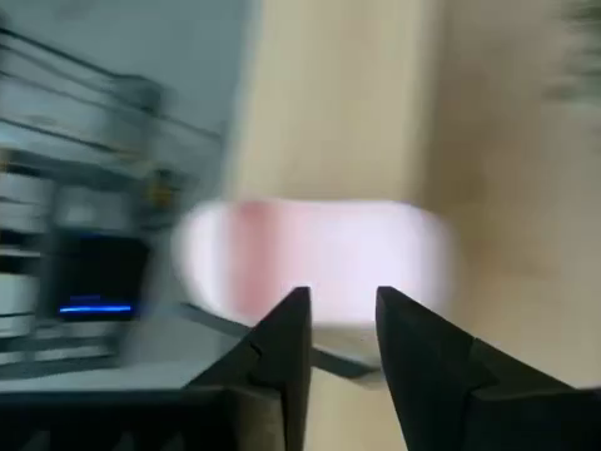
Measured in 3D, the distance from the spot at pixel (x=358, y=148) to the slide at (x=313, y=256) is four inches.
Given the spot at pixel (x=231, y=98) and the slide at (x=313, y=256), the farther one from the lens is the spot at pixel (x=231, y=98).
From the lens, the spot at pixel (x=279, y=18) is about sixteen inches away.
